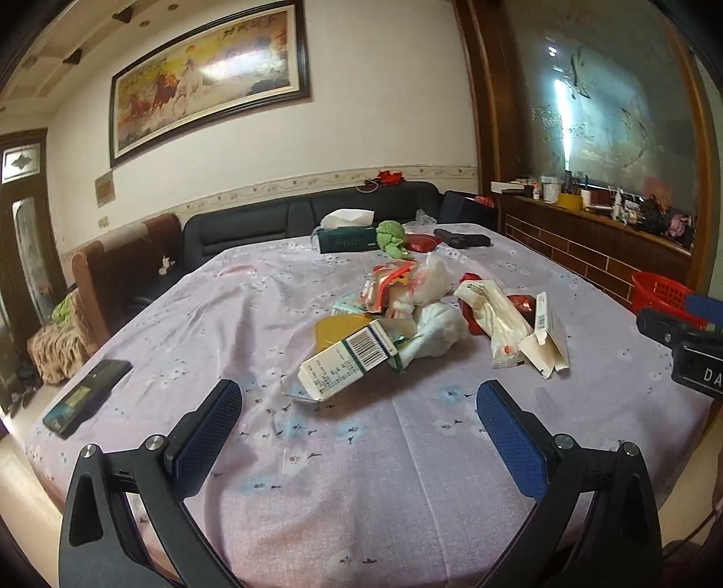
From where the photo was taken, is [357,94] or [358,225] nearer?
[358,225]

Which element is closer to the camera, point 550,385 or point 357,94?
point 550,385

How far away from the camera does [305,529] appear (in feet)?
0.41

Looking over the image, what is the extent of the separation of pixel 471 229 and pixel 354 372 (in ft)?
2.44

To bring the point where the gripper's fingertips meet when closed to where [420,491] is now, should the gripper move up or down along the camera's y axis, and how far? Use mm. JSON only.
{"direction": "down", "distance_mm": 89}

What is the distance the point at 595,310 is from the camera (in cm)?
31.6

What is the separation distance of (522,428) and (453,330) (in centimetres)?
19.3

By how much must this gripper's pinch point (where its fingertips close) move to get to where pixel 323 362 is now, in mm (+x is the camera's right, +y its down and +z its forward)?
(-29, 15, 88)

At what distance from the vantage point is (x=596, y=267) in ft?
2.24

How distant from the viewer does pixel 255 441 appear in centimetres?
19.2

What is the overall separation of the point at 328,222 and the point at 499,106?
4.426ft

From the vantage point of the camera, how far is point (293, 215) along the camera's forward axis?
5.393ft

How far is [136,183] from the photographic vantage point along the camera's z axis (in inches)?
64.93

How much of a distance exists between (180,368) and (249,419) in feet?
0.48

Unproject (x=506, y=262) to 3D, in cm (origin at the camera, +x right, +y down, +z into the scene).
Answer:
(31.6, -8.3, 53.6)

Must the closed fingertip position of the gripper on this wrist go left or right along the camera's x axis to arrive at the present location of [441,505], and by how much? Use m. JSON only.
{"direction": "right", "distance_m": 0.051}

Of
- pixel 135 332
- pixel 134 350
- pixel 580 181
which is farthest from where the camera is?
pixel 580 181

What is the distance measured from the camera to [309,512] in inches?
5.35

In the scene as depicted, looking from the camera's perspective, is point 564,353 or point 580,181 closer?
point 564,353

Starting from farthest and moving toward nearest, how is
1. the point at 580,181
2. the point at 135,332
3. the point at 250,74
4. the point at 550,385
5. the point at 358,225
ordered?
the point at 250,74 > the point at 580,181 > the point at 358,225 > the point at 135,332 > the point at 550,385

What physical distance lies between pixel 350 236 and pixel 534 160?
1216 mm

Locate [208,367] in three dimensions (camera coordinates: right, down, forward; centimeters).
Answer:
(-18.1, 7.8, 28.9)

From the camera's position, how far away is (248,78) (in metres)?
1.41

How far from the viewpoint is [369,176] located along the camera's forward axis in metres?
1.80

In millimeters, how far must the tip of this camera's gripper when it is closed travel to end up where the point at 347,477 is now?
92

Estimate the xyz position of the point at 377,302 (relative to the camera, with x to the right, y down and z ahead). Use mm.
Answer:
(19, 1, 299)

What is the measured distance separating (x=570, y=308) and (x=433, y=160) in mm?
1764
